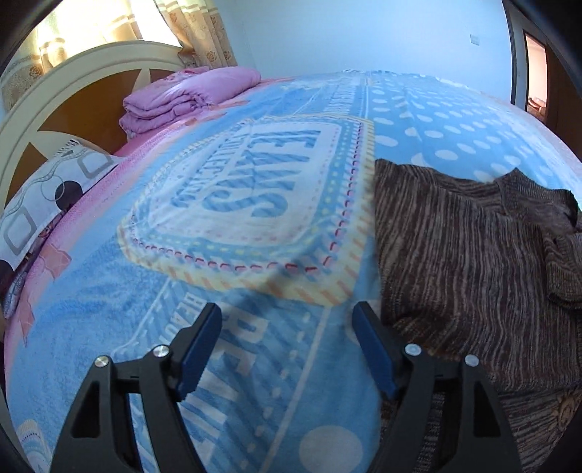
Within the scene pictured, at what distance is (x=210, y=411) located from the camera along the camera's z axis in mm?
88

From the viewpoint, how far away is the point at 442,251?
12.0cm

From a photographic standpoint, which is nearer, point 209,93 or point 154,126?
point 209,93

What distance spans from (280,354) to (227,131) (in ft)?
1.235

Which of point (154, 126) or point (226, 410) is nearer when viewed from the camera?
point (226, 410)

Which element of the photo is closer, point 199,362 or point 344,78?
point 199,362

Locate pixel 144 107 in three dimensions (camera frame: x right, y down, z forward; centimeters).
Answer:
(-54.1, -54.3, 60.9)

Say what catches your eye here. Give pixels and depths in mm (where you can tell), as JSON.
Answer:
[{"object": "cream headboard", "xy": [73, 76]}, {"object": "brown sweater", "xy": [473, 262], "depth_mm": 108}, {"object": "patterned pillow", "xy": [44, 189]}, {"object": "blue blanket", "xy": [255, 204], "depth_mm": 194}, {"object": "folded pink quilt", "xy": [182, 98], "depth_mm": 582}]

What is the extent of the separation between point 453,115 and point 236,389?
0.537m

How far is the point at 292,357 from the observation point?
103mm

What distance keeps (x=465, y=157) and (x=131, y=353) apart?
0.392 m

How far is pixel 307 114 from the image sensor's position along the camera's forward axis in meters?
0.328

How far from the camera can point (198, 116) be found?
517 millimetres

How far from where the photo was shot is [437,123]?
0.873ft

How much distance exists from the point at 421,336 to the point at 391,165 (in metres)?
0.142

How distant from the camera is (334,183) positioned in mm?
190

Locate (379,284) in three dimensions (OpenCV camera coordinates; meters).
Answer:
(0.055, 0.021, 0.120)

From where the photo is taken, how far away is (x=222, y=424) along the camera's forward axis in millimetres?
83
